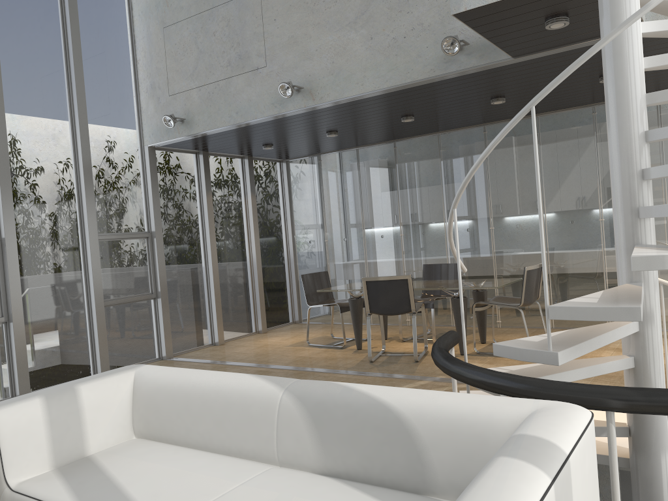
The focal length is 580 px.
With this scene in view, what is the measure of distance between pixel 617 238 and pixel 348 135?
192 inches

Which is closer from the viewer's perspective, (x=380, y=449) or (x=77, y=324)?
(x=380, y=449)

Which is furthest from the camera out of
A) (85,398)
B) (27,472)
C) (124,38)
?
(124,38)

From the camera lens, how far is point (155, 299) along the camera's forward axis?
7296 mm

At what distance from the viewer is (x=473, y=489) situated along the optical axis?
4.85 ft

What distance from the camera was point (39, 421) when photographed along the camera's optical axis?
9.10 feet

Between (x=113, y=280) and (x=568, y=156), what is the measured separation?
5.68 meters

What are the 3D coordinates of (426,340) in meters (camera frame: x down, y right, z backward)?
(1.02, 1.06, -6.58)

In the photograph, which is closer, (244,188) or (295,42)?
(295,42)

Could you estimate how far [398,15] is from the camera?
5.19 meters

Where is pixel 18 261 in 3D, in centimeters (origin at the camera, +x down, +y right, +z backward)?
(11, -317, -582)

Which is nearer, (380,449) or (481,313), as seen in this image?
(380,449)

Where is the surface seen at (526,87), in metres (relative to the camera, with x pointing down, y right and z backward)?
(-1.61, 1.89, -5.70)

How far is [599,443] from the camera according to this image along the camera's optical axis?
349 cm

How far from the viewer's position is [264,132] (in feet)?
22.8

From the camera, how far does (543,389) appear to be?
7.87 ft

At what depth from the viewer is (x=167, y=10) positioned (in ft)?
22.5

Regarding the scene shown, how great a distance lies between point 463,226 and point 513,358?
535 centimetres

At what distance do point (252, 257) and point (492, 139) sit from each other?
3.87 m

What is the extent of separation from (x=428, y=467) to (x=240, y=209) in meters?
6.91

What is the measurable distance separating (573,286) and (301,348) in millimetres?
3465

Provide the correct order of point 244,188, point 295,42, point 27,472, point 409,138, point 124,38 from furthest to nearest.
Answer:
point 244,188, point 409,138, point 124,38, point 295,42, point 27,472

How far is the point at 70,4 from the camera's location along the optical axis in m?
6.44
